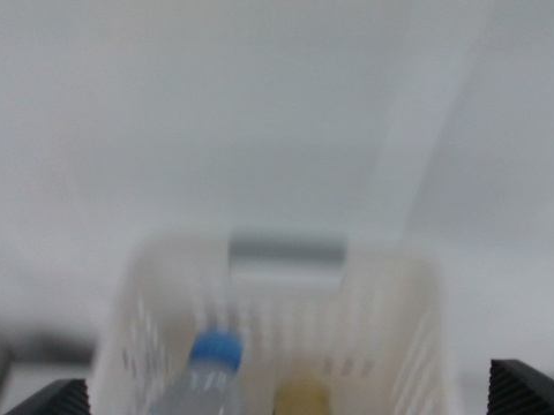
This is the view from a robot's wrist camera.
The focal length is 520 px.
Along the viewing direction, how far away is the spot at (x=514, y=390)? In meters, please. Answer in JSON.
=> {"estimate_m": 0.098}
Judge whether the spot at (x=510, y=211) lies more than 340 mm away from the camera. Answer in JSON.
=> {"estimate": false}
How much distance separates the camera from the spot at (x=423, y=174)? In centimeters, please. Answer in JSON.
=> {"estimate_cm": 25.1}
